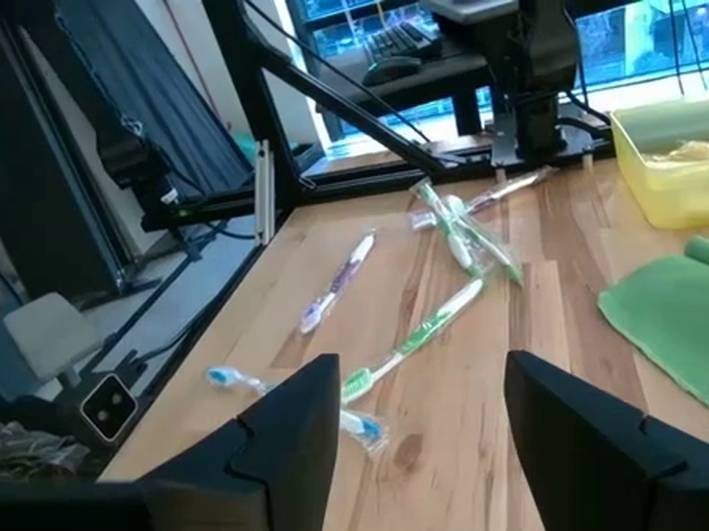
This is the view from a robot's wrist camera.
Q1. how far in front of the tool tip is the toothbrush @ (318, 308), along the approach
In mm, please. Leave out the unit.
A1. 369

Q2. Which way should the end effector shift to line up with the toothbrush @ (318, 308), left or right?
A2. left

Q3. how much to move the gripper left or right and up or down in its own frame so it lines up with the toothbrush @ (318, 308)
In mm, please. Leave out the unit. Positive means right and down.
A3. -75, 147

